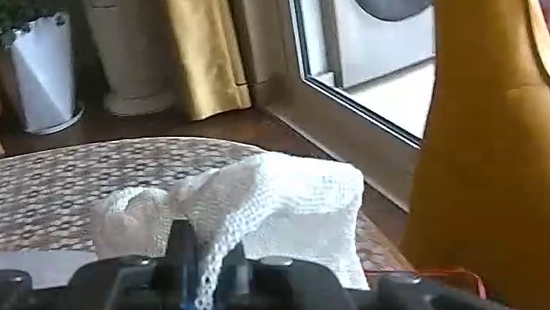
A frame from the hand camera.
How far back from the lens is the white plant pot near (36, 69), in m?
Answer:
1.8 m
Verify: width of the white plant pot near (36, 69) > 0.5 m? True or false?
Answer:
false
